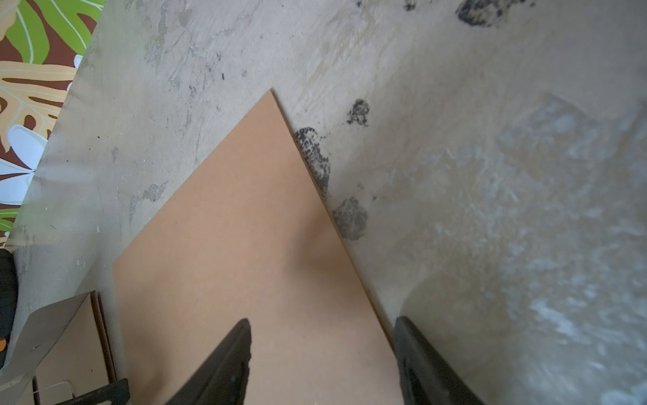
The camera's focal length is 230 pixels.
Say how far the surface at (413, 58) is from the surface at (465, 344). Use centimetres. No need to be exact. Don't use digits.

Eleven centimetres

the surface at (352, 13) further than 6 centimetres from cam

Yes

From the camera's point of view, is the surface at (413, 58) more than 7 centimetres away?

Yes

